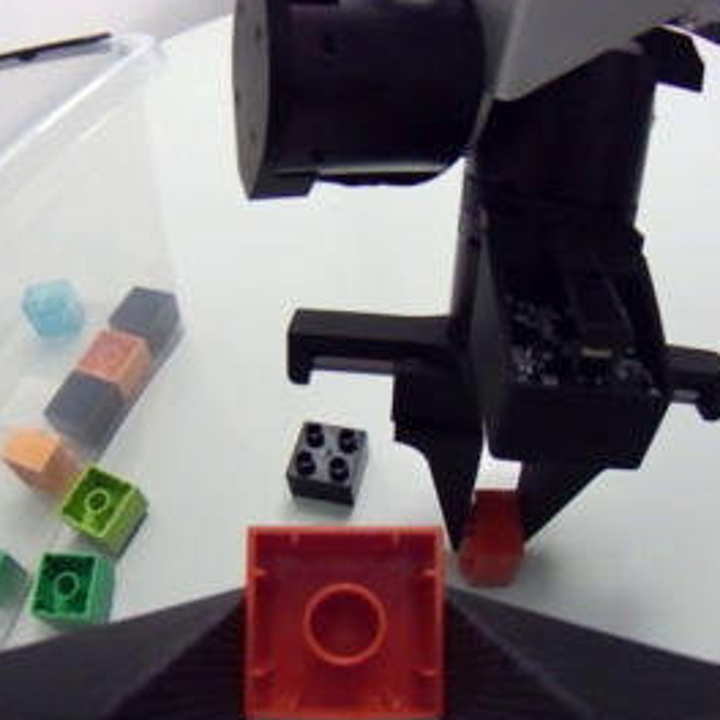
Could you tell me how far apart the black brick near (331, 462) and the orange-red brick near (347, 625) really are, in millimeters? 186 millimeters
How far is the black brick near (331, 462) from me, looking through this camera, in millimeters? 282 millimeters
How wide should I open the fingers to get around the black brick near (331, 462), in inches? 1.3 inches
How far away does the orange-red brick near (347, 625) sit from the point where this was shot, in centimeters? 9.7 centimeters
